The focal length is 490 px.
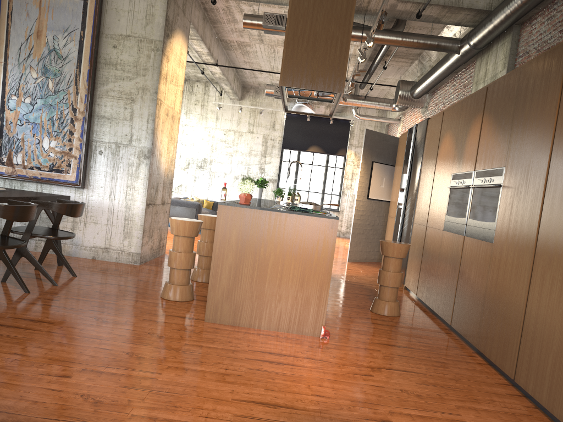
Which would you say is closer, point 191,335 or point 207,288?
point 191,335

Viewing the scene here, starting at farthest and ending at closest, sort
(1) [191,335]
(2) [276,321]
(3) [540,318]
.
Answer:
(2) [276,321] > (1) [191,335] > (3) [540,318]

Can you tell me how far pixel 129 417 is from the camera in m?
2.91

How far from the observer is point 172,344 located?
426cm

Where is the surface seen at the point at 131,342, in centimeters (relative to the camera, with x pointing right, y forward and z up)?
(-130, 420, -99)

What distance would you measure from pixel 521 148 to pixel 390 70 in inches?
393

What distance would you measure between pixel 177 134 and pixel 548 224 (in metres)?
6.70

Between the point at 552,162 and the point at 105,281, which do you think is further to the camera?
the point at 105,281

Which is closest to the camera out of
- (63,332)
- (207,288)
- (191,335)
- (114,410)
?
(114,410)

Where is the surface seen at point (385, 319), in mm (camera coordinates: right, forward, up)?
(1325, 6200, -1181)

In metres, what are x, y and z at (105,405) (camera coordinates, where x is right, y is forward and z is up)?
(-1.09, 3.01, -1.11)

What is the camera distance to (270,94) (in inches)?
565

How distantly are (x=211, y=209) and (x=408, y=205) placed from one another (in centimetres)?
865

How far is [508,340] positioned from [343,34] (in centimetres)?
333

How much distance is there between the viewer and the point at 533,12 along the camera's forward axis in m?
6.77

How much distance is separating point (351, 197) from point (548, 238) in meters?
14.7

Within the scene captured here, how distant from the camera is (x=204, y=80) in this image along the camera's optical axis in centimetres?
1855

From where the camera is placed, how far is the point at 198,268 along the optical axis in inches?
279

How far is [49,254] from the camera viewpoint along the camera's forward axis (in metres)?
7.68

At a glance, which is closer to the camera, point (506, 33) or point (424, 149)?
point (506, 33)

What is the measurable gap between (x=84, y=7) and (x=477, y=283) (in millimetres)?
6840

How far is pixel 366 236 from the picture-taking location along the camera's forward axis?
38.6 feet

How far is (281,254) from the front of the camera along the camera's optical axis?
500 cm
